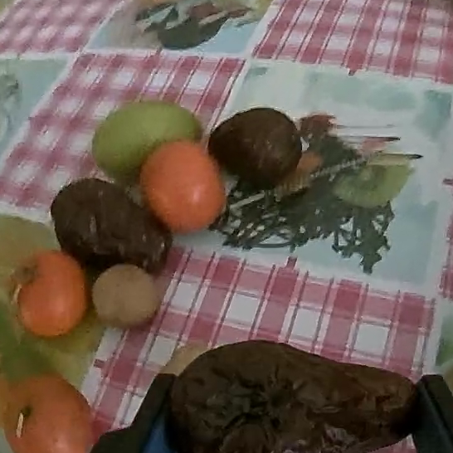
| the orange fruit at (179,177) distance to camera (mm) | 200 |
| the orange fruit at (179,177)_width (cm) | 3 |
